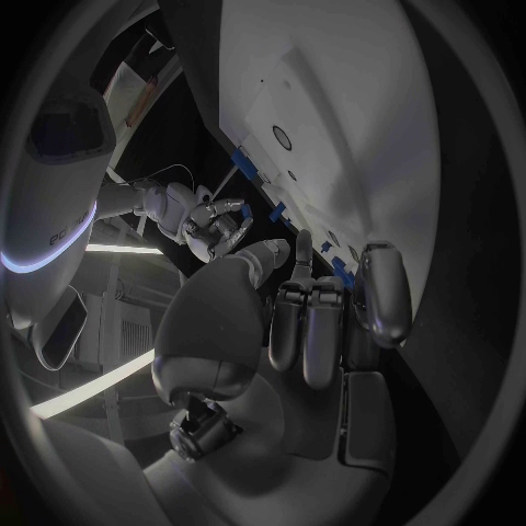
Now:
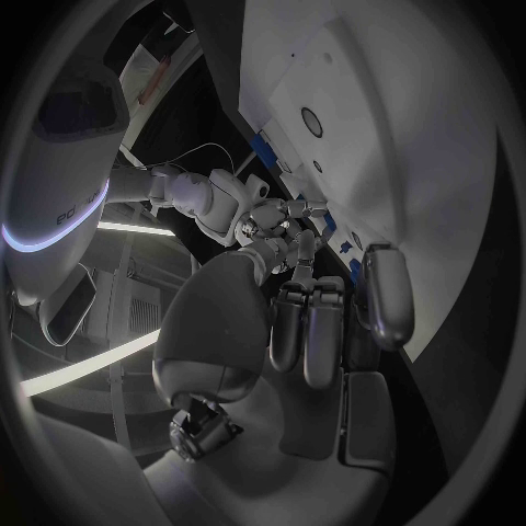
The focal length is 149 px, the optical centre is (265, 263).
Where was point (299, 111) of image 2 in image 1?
[271, 128]
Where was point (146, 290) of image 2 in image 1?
[135, 312]
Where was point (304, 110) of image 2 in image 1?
[274, 127]
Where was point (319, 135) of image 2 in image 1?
[289, 148]
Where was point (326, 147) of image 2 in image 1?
[296, 158]
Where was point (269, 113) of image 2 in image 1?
[246, 129]
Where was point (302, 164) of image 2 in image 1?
[280, 174]
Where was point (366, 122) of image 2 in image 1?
[325, 135]
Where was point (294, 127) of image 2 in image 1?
[268, 142]
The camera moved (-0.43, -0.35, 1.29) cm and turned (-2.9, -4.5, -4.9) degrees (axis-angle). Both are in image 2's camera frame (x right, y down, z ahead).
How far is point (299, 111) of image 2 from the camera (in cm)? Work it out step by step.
Same point in image 1: (271, 128)
Lens distortion: too large to triangulate
Estimated depth ≈ 8.8 cm
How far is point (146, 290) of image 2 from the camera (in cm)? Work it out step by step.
Same point in image 1: (135, 312)
Lens distortion: too large to triangulate
Estimated depth ≈ 199.9 cm
